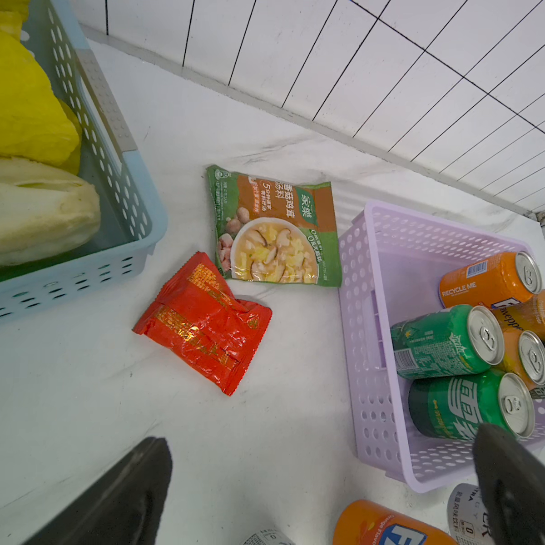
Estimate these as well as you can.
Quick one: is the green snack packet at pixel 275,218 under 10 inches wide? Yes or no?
yes
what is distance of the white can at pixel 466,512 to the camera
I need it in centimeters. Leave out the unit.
28.4
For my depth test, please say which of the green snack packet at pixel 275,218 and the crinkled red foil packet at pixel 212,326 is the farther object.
green snack packet
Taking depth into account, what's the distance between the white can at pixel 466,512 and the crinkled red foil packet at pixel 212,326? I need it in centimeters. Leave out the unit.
28.4
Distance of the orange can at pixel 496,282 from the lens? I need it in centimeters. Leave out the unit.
38.0
